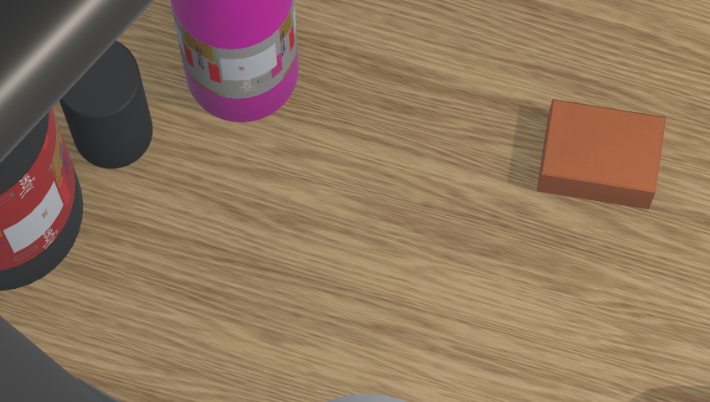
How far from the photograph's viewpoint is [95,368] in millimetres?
1316

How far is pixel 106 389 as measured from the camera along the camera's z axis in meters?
1.313

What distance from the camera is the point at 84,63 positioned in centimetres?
66.1

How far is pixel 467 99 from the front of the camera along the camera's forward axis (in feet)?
4.447

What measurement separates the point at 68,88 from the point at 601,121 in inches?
26.94

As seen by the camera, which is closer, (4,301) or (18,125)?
(18,125)

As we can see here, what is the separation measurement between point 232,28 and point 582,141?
206 mm

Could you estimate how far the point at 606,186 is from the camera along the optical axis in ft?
4.303

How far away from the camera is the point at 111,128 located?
1.280 meters

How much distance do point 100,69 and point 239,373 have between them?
6.80 inches

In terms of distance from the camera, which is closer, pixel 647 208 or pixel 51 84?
pixel 51 84

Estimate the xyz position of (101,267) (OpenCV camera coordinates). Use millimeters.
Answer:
(-131, 34, 1330)

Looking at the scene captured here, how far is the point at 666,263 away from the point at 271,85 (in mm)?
224

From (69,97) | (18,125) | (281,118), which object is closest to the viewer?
(18,125)

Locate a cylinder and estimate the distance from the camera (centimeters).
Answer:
(110, 110), 126.1 centimeters

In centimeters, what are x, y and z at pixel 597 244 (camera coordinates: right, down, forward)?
(12.5, 2.2, 133.4)

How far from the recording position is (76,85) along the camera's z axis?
126.5 cm

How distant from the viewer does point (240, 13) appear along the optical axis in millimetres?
1209
